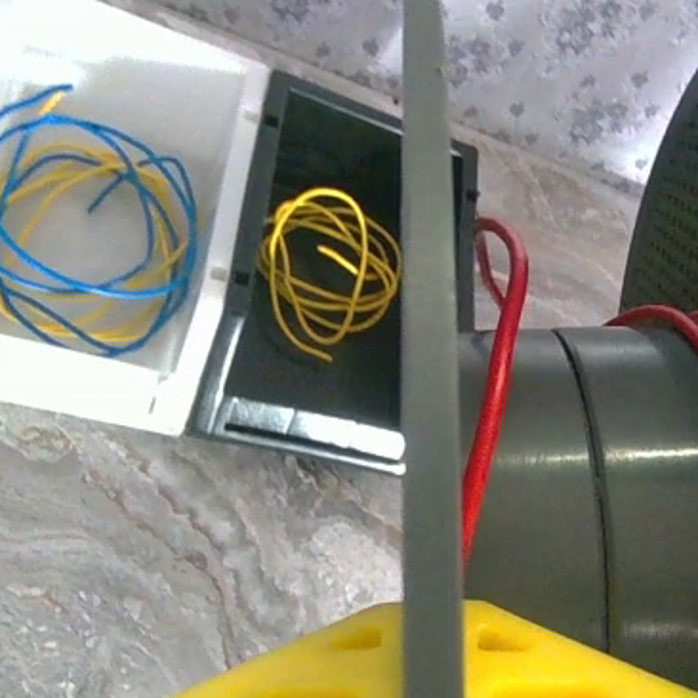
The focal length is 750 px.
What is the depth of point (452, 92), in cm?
53.6
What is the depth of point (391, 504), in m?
0.404
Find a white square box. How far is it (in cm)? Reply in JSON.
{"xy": [180, 92], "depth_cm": 37.2}
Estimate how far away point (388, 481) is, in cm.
40.7
